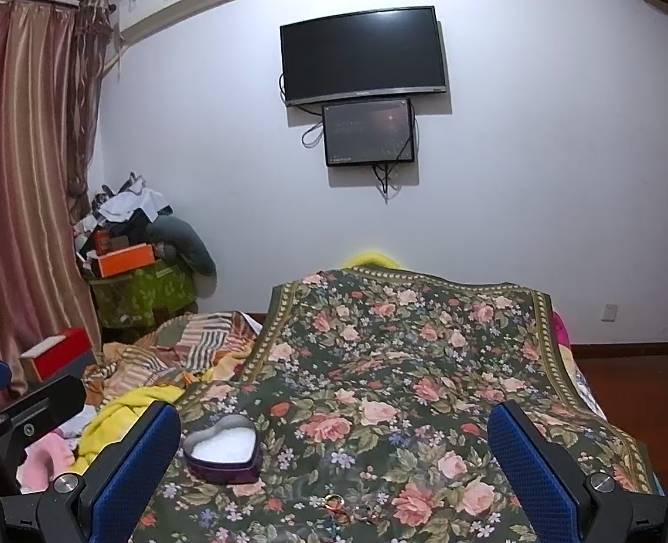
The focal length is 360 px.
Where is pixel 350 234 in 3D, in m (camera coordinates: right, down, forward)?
(0.075, -0.175, 1.703)

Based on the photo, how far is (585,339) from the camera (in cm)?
152.4

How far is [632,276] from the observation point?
1.369 metres

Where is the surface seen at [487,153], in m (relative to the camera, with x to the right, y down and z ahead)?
(0.673, -0.529, 1.442)

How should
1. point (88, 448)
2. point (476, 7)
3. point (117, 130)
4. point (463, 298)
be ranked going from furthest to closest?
point (117, 130), point (476, 7), point (463, 298), point (88, 448)

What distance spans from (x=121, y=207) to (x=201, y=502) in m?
1.661

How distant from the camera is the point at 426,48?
52.06 inches

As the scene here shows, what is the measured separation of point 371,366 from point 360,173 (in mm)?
1137

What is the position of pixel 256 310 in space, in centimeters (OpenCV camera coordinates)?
(-42.1, 20.9, 194.3)

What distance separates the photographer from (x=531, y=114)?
133.4 cm

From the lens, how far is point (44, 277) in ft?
4.697

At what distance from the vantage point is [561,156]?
1.346 metres

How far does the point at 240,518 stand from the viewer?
0.305m

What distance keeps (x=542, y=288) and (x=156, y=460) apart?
1.781 meters

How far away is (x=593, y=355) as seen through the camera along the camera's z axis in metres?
1.507

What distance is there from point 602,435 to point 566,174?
140.9 cm

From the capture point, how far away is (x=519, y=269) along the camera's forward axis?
5.040 feet

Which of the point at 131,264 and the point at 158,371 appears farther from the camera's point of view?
the point at 131,264

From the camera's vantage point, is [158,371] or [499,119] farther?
[499,119]

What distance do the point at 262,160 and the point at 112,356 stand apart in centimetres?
114.2

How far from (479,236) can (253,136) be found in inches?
46.20

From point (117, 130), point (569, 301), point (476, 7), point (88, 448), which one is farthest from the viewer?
point (117, 130)

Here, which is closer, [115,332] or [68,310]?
[68,310]
